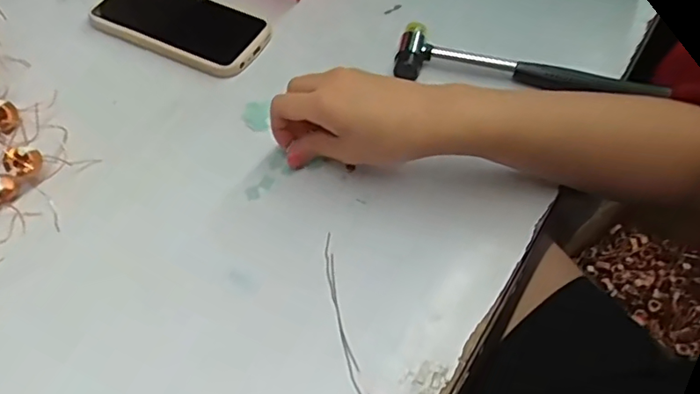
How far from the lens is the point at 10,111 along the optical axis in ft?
1.520

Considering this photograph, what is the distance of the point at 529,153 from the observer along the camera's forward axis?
1.309ft

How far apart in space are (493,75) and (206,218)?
0.913 feet

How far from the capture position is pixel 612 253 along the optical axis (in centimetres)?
99.5

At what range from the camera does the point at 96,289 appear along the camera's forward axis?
1.254 feet

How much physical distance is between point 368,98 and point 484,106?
7.8cm

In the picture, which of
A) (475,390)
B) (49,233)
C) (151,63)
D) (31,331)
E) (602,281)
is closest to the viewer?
(31,331)

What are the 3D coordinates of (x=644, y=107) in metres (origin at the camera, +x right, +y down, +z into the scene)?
(0.202, -0.061, 0.390)

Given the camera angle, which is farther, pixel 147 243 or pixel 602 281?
pixel 602 281

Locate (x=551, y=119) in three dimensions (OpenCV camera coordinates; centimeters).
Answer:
(13.8, -5.3, 38.8)

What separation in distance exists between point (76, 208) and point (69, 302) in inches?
2.88

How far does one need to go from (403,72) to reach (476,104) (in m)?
0.125

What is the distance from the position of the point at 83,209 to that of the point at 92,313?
8.5 cm

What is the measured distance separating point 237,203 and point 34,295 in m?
0.150

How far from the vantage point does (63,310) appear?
37.8 cm

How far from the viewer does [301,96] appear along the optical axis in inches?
15.71

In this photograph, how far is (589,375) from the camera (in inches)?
18.56

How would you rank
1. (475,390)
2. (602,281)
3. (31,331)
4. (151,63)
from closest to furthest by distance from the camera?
1. (31,331)
2. (475,390)
3. (151,63)
4. (602,281)

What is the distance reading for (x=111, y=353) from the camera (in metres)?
0.358

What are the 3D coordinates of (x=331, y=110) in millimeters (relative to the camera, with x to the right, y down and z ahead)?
(-12, -59, 388)

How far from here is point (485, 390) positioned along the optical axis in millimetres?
461

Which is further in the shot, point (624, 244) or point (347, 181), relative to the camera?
point (624, 244)

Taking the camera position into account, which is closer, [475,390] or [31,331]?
[31,331]
